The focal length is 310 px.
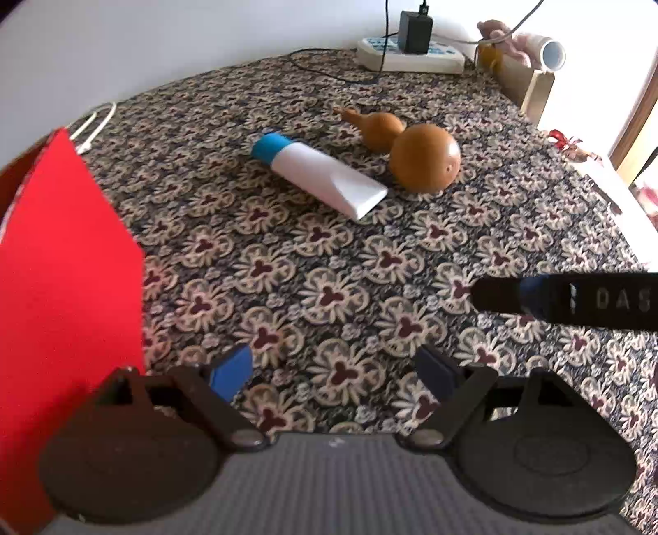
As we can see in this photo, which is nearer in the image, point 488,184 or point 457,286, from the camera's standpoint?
point 457,286

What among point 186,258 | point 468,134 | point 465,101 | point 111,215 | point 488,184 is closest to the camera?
point 111,215

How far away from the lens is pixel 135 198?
244mm

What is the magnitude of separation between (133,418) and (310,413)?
0.371ft

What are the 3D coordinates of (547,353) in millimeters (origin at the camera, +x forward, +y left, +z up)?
(172, -143, -54)

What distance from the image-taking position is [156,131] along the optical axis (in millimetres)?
307

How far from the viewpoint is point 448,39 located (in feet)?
1.454

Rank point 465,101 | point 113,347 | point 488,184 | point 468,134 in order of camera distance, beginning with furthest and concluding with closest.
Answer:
point 465,101 → point 468,134 → point 488,184 → point 113,347

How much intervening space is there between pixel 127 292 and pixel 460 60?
52.2cm

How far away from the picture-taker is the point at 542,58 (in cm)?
34.0

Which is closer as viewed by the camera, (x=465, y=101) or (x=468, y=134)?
(x=468, y=134)

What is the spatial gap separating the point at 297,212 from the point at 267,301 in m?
0.077

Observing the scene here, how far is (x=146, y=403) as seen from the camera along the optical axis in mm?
67

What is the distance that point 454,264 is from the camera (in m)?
0.209

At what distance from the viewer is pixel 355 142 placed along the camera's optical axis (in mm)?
280

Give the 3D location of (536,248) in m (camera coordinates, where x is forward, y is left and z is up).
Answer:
(0.218, -0.164, 0.022)

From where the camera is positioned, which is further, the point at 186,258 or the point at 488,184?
the point at 488,184

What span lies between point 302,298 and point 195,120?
28.3 centimetres

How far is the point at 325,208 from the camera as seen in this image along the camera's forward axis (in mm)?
234

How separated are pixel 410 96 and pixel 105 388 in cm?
41.3

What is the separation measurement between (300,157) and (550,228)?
0.229 m

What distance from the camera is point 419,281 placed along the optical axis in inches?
7.91

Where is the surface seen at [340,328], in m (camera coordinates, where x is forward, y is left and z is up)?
(0.184, 0.000, -0.032)
